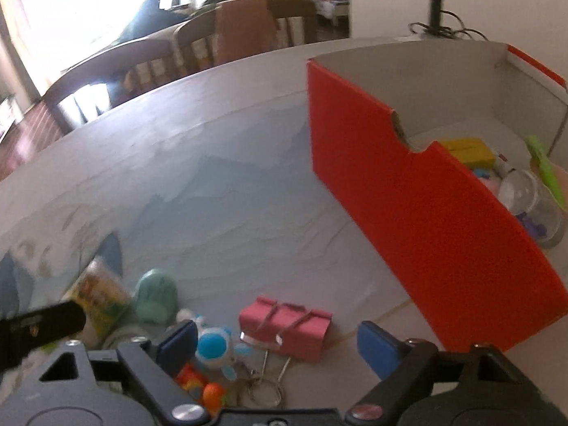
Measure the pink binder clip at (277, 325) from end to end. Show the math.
Real span ~ 4.9 cm
Opposite edges: (239, 315), (323, 338)
Apparent span = sqrt((323 - 239)**2 + (338 - 315)**2) = 87 px
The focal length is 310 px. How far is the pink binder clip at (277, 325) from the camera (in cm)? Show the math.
Depth = focal length * real span / apparent span = 310 * 4.9 / 87 = 17.5 cm
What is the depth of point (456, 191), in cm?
11.0
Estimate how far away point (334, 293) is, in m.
0.197
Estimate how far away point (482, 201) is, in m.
0.098
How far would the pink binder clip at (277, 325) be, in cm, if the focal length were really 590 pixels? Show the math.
Depth = focal length * real span / apparent span = 590 * 4.9 / 87 = 33.2 cm
